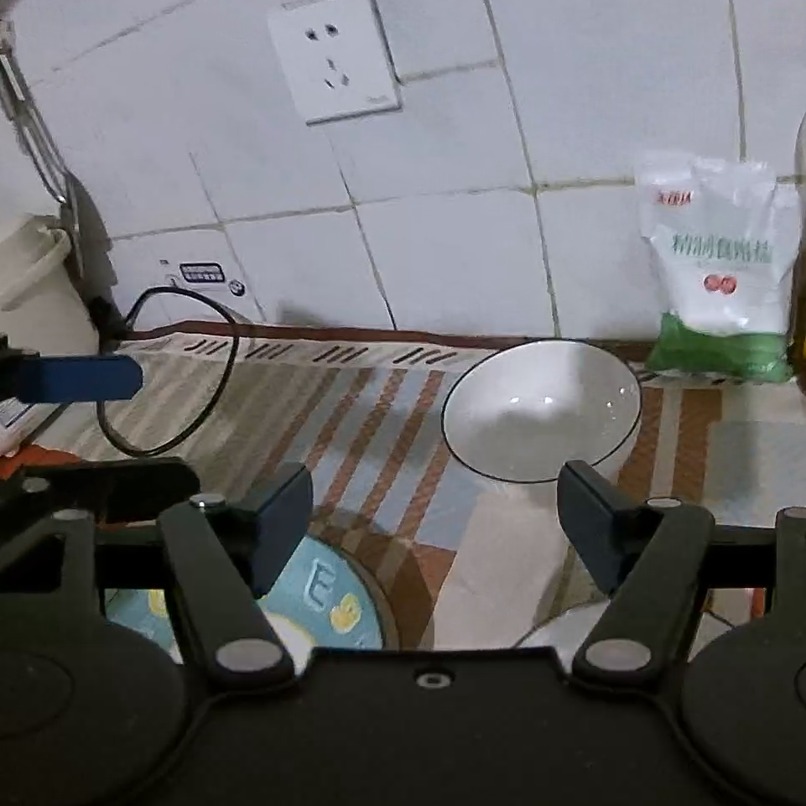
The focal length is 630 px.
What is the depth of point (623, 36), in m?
0.340
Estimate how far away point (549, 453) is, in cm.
38.4
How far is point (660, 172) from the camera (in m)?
0.384
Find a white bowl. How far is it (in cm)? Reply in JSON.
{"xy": [536, 406], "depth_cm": 40.2}
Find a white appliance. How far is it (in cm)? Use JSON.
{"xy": [5, 281], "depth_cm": 53.4}
